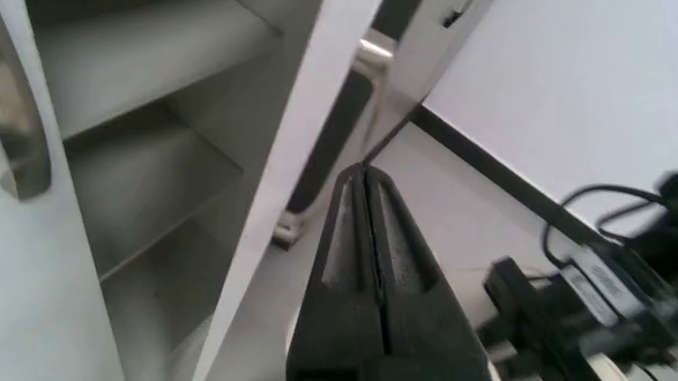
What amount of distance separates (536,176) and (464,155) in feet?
0.815

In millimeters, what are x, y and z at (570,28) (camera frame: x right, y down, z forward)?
(635, -446, 1035)

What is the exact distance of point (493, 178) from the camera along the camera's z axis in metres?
1.369

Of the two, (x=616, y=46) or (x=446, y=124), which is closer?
(x=616, y=46)

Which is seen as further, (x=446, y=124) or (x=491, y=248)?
(x=446, y=124)

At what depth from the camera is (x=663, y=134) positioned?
3.481 ft

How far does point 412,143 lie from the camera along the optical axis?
4.506ft

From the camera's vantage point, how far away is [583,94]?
1102 millimetres

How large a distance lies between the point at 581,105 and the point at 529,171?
267 millimetres

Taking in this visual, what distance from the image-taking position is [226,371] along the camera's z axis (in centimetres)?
81.2

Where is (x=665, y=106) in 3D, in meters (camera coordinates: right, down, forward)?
(0.889, -0.228, 1.025)

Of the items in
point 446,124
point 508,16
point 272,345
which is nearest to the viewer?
point 272,345

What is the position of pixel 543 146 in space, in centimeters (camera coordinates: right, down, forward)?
(67.0, -14.6, 123.7)

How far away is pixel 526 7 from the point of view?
1056 millimetres

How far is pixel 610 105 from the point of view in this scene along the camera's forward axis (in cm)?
108.5

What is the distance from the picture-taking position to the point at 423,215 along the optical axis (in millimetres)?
1163

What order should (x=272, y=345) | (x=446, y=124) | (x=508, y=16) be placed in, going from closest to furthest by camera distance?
(x=272, y=345) → (x=508, y=16) → (x=446, y=124)

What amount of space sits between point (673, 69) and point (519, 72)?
365 millimetres

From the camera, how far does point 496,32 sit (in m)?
1.126

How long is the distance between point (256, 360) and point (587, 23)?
120.5 cm

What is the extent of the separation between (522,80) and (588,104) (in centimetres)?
19.8

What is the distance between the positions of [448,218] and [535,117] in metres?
0.429

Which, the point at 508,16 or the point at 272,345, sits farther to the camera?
the point at 508,16
